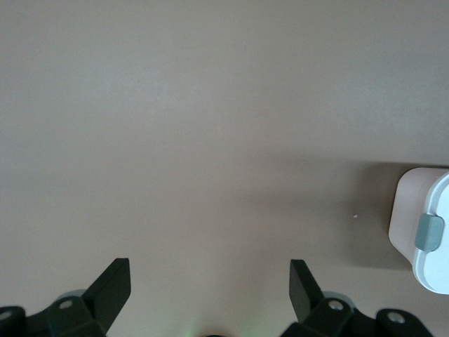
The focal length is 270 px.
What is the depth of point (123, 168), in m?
0.62
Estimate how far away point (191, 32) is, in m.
0.56
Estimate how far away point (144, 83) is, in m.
0.58
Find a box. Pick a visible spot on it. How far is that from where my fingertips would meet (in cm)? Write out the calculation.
Where the fingertips would meet: at (209, 274), depth ~ 16.4 cm
Box: at (424, 238), depth ~ 47.2 cm
Forward = object depth - fingertip depth = 47.2 - 16.4 = 30.8 cm
Right of the fingertips ~ 35.6 cm
Down from the fingertips ~ 5.5 cm
Distance = sqrt(forward**2 + right**2 + down**2) = sqrt(30.8**2 + 35.6**2 + 5.5**2) = 47.4 cm
